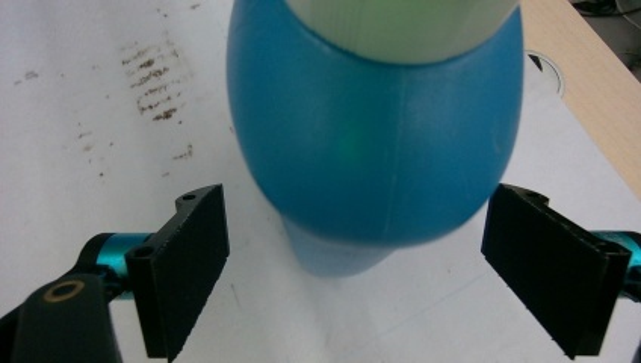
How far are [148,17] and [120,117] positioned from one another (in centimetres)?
8.6

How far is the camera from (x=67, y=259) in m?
0.196

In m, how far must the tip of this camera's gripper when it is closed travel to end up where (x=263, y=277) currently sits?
0.108

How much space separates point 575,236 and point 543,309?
0.068 feet

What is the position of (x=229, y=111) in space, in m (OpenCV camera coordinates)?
(-0.063, -0.049, 0.229)

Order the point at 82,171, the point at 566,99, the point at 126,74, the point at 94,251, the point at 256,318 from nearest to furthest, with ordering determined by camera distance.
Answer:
the point at 94,251 → the point at 256,318 → the point at 82,171 → the point at 126,74 → the point at 566,99

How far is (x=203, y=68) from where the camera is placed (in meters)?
0.238

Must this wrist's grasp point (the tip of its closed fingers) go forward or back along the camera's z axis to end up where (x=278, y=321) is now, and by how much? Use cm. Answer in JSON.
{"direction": "forward", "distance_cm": 7.8}

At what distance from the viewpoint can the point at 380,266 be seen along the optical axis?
0.662 ft

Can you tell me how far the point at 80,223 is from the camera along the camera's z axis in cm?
20.2

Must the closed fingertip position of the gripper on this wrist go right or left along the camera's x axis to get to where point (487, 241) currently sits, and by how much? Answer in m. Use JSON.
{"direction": "right", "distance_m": 0.042}

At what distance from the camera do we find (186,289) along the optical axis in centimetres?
7.4

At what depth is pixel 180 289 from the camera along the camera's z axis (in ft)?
0.234

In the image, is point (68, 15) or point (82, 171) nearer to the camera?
point (82, 171)

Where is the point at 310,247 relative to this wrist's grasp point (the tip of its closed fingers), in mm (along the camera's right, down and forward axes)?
(-15, 34, 89)

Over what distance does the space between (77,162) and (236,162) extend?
0.340ft

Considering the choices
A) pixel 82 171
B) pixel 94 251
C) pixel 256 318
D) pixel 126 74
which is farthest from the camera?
pixel 126 74

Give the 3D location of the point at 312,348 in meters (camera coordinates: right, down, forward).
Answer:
(-0.004, 0.096, 0.187)

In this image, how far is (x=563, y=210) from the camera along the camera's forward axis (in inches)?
8.51

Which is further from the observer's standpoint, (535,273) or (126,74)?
(126,74)

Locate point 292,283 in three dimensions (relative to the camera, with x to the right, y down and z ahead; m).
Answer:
(-0.016, 0.061, 0.197)

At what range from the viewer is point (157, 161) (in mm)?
216

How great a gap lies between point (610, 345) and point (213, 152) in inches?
10.59

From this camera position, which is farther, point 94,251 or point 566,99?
point 566,99

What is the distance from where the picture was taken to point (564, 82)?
0.881 ft

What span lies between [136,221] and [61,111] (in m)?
0.099

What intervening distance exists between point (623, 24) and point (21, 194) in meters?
1.553
